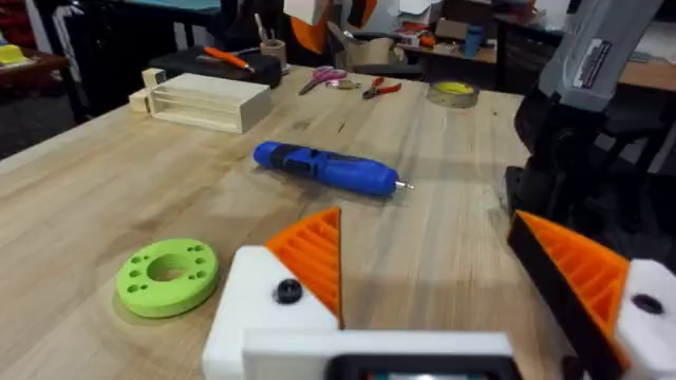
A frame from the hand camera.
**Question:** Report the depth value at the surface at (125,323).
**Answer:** Around 0.329 metres.

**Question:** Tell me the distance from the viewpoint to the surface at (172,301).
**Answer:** Around 0.327 metres.

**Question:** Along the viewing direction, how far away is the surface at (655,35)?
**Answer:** Around 1.636 metres.

